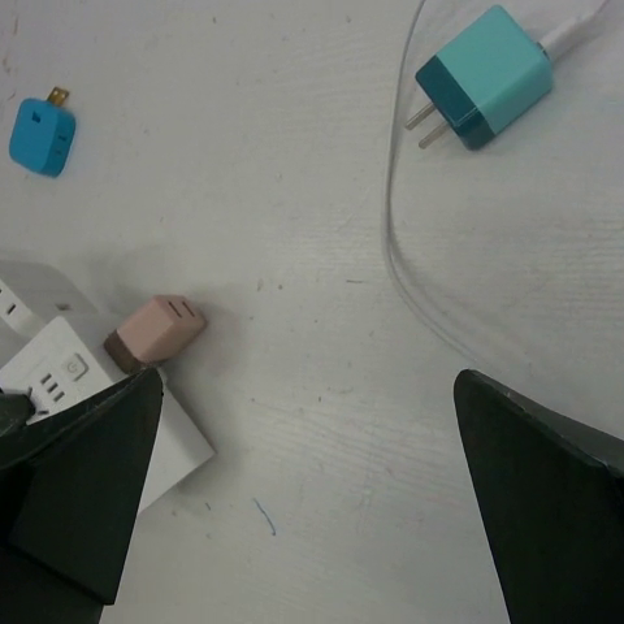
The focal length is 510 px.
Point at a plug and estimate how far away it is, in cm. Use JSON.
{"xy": [46, 126], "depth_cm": 41.0}
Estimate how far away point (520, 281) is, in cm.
22.6
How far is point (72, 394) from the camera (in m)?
0.28
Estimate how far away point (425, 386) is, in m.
0.25
